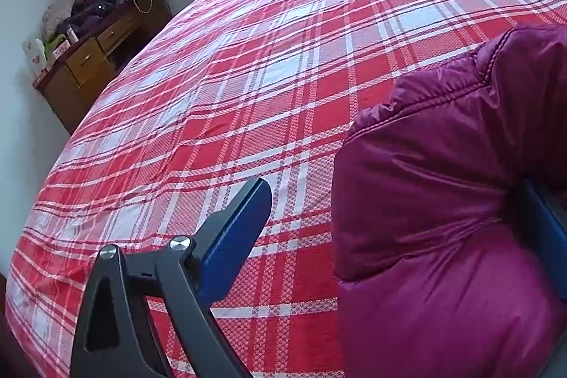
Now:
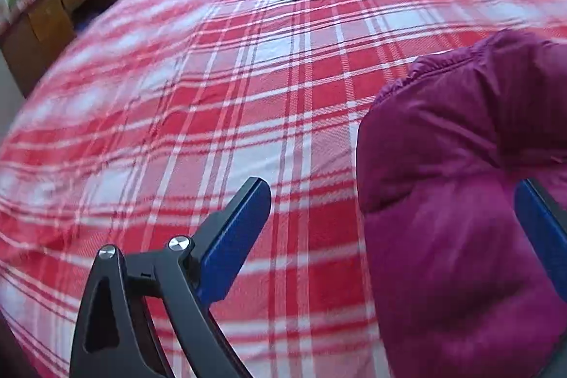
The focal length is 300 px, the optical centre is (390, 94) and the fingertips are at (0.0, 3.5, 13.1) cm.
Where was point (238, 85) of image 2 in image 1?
[242, 114]
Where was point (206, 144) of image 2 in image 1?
[207, 178]
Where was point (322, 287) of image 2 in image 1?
[306, 341]
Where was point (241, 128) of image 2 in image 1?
[239, 160]
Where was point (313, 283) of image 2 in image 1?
[295, 336]
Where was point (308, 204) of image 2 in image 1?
[296, 247]
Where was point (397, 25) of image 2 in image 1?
[412, 26]
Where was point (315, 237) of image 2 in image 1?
[298, 285]
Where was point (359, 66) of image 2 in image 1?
[367, 78]
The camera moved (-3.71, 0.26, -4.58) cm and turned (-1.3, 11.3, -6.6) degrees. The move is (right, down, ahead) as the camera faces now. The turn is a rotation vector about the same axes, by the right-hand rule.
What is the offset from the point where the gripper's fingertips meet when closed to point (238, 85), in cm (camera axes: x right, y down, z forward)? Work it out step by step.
Match in image 1: (242, 114)
Lens distortion: noticeable, but triangulation still works here
With the camera's turn undone = (242, 114) rotated by (1.3, -11.3, 6.6) degrees = (158, 86)
Disparity in x = 158 - 238 = -80 px
Pixels from centre = 158 - 390 = -232 px
Depth = (focal length × move right - pixels from centre × move ahead) / disparity = (300 × (-3.71) - (-232) × (-4.58)) / (-80) = (-1113 - 1062.56) / (-80) = -2175.56 / (-80) = 27.2 cm
Right of the camera ≈ -15.3 cm
Down from the camera ≈ -0.8 cm
Offset = (right, down, depth) - fingertips = (-15.3, -0.8, 27.2) - (0.0, 3.5, 13.1) = (-15.3, -4.3, 14.1) cm
Between the fingers? no
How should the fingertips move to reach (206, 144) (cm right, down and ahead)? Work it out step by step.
Match in image 1: (207, 178)
Lens distortion: too large to triangulate
Depth by eye ≈ 21.6 cm
Right of the camera ≈ -15.5 cm
Down from the camera ≈ 4.2 cm
Offset = (right, down, depth) - fingertips = (-15.5, 4.2, 21.6) - (0.0, 3.5, 13.1) = (-15.5, 0.7, 8.5) cm
Between the fingers? no
